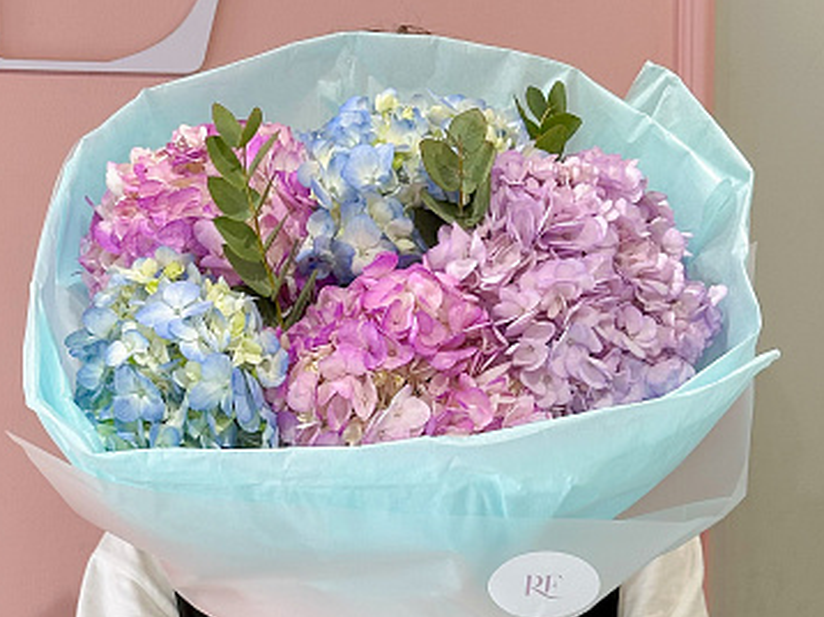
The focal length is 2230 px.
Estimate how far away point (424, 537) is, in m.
1.475
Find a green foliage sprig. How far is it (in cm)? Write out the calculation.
Location: (247, 217)
Endpoints: (217, 104), (284, 328)
Span in the image = √((284 − 217)² + (328 − 104)²) = 234 px
Actual span ≈ 15.7 cm
Depth = focal length × actual span / span in the image = 2230 × 15.7 / 234 = 149.6 cm
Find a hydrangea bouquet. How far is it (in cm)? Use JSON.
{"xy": [394, 410], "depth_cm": 146.6}
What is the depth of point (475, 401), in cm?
146.5
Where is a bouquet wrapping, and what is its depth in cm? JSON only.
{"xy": [410, 521], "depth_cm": 146.3}
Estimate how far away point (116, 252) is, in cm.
154.3
